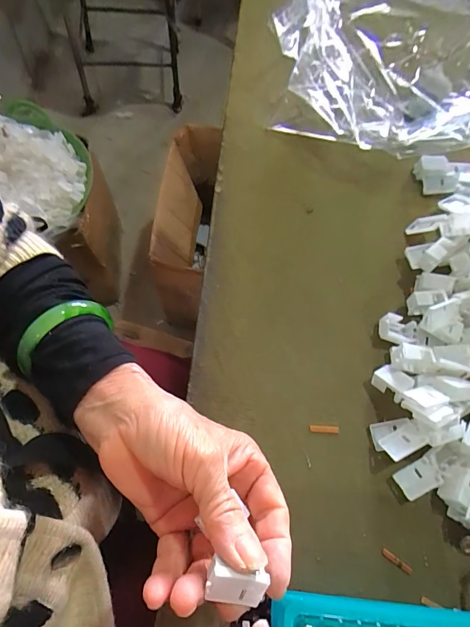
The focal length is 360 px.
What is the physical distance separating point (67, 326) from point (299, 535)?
21.4cm

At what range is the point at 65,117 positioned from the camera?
57.12 inches

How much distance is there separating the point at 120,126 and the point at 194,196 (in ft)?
2.075

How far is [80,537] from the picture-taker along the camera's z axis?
0.222 m

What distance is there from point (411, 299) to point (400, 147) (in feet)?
0.494

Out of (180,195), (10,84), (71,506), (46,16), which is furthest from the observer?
(46,16)

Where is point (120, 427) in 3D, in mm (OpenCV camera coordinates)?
(-65, 65, 189)

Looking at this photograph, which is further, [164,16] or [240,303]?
[164,16]

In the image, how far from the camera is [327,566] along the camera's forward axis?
0.728 ft

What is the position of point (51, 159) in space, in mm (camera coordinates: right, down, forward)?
(-419, -335, 848)

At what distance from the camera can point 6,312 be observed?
0.252 meters

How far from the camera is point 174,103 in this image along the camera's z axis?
1.494m

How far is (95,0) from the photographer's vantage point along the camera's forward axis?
1.464 metres

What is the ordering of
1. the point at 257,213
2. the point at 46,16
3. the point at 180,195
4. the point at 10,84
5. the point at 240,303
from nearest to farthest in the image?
the point at 240,303
the point at 257,213
the point at 180,195
the point at 10,84
the point at 46,16

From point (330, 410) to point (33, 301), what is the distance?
232 millimetres

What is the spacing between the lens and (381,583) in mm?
220

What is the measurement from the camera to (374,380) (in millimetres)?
279

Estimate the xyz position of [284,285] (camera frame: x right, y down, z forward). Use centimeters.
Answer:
(4.1, -2.0, 31.7)

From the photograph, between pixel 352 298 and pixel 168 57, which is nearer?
pixel 352 298

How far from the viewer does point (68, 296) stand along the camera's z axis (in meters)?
0.255

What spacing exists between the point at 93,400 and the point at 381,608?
21.3 centimetres

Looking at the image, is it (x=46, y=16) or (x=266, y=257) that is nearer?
(x=266, y=257)

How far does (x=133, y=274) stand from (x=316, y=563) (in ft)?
3.438
